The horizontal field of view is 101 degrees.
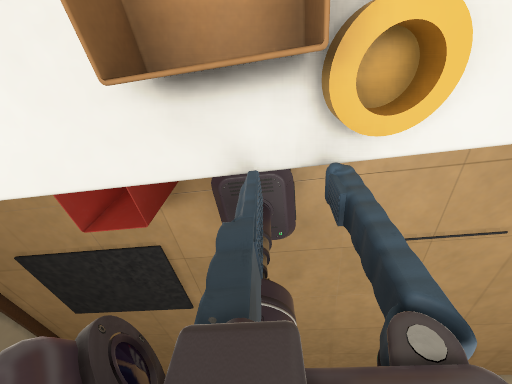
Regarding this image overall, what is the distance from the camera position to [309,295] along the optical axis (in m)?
1.87

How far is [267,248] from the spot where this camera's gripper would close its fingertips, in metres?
0.71

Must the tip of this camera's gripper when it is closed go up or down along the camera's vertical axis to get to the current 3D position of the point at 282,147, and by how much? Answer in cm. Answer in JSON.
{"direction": "up", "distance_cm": 3.7}

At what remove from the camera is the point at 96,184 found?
0.762 ft

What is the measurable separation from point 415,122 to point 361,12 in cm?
8.7

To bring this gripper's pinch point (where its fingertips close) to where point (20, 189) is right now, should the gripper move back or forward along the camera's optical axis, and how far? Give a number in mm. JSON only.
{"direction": "forward", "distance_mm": 36}

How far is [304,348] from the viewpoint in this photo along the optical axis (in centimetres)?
243.3

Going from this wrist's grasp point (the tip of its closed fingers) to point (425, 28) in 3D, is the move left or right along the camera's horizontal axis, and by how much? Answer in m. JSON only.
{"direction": "right", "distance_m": 0.105}

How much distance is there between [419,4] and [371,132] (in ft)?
0.25

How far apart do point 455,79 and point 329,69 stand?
0.09m

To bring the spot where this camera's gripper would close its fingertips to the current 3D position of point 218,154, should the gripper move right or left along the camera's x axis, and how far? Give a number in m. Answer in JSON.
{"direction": "left", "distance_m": 0.042}

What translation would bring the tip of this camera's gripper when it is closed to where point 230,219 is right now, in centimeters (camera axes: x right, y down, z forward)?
(-14.6, 15.7, 96.2)

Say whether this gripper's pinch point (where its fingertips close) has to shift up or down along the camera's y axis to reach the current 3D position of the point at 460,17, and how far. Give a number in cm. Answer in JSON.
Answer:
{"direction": "up", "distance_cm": 10.0}

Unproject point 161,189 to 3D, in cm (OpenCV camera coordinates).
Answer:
(-46.9, -1.2, 104.8)

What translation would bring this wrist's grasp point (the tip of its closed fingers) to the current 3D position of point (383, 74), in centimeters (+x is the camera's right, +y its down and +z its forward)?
(9.6, -8.7, -3.7)

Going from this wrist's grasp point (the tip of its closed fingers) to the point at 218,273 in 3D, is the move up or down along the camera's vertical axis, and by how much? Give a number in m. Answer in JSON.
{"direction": "down", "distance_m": 0.045}

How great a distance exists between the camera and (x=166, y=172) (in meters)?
0.22

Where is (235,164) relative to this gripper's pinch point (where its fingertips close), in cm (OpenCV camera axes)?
(-2.6, -2.2, 1.0)

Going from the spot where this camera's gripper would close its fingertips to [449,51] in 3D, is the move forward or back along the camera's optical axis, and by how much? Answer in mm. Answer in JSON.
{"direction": "back", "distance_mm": 69}

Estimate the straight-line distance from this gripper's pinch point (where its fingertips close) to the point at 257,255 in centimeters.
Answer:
9.0
